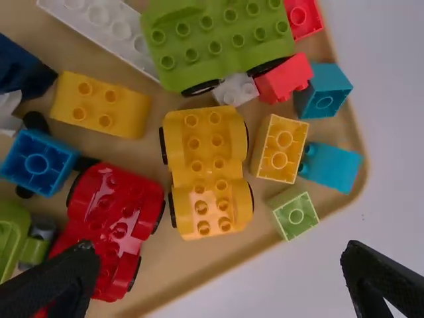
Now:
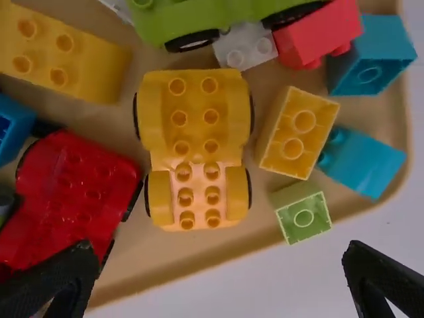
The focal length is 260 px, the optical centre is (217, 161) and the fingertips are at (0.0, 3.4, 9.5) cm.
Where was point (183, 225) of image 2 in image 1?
[202, 232]
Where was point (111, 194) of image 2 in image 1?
[142, 211]
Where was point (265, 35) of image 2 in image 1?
[249, 81]
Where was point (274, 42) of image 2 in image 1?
[255, 86]
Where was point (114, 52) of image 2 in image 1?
[143, 100]
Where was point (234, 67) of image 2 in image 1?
[230, 105]
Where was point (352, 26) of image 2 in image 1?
[306, 71]
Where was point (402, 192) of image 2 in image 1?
[367, 187]
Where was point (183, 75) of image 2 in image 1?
[195, 112]
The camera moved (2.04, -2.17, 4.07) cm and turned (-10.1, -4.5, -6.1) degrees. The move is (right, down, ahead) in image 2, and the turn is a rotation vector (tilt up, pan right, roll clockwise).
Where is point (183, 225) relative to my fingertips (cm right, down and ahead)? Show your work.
Match in image 1: (202, 232)
Lens distortion: small
With the camera's turn undone = (202, 232) rotated by (10.1, 4.5, 6.1) degrees = (218, 184)
Shift in y = 184 − 225 = -41 px
Pixels from centre = 184 − 161 = 23 px
Depth = (focal length × move down − pixels from centre × move ahead) ÷ shift = (260 × (-2.17) − 23 × 4.07) ÷ (-41) = (-564.2 − 93.61) ÷ (-41) = -657.81 ÷ (-41) = 16.0 cm
Right of the camera = (x − centre x) × depth ÷ focal length = (183 − 217) × 16.0 ÷ 260 = -2.1 cm
Down from the camera = (y − centre y) × depth ÷ focal length = (225 − 161) × 16.0 ÷ 260 = 3.9 cm
From the fingertips = (right, down, depth) − fingertips = (-2.1, 3.9, 16.0) − (0.0, 3.4, 9.5) = (-2.1, 0.5, 6.5) cm
Would the fingertips close on that exact spot? no
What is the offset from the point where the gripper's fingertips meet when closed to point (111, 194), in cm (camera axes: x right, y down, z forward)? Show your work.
Match in image 1: (142, 211)
Lens distortion: small
With the camera's turn undone = (142, 211) rotated by (10.1, 4.5, 6.1) degrees = (162, 157)
Shift in x = 162 − 111 = 51 px
Pixels from centre = 162 − 217 = -55 px
Depth = (focal length × move right − pixels from centre × move ahead) ÷ shift = (260 × 2.04 − (-55) × 4.07) ÷ 51 = (530.4 − (-223.85)) ÷ 51 = 754.25 ÷ 51 = 14.8 cm
Right of the camera = (x − centre x) × depth ÷ focal length = (111 − 217) × 14.8 ÷ 260 = -6.0 cm
Down from the camera = (y − centre y) × depth ÷ focal length = (194 − 161) × 14.8 ÷ 260 = 1.9 cm
From the fingertips = (right, down, depth) − fingertips = (-6.0, 1.9, 14.8) − (0.0, 3.4, 9.5) = (-6.0, -1.5, 5.3) cm
Would the fingertips close on that exact spot? no
